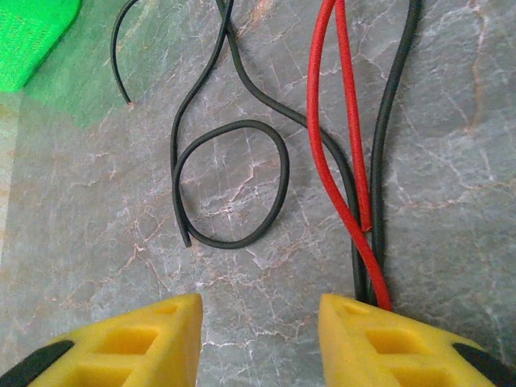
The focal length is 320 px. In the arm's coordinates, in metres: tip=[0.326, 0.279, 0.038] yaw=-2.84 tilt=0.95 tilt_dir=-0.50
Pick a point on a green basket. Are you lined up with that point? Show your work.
Green basket: pixel (33, 24)
Where the gripper would land, going straight down: (303, 300)
Gap right in the picture ≈ -0.306 m
Gap up in the picture ≈ 0.246 m
Picture right, in the arm's axes = (cos(yaw), sin(yaw)) = (cos(-2.84), sin(-2.84)) = (-0.955, -0.297)
Picture up, in the arm's axes = (-sin(yaw), cos(yaw)) = (0.297, -0.955)
Move = gap right · picture right + gap up · picture up = -0.306 · (-0.955, -0.297) + 0.246 · (0.297, -0.955) = (0.365, -0.144) m
Target = tip + move = (0.326, 0.279) + (0.365, -0.144) = (0.691, 0.135) m
Length of the move = √(0.365² + (-0.144)²) = 0.392 m
Lined up (within 0.02 m)? 0.392 ≥ 0.02, so no
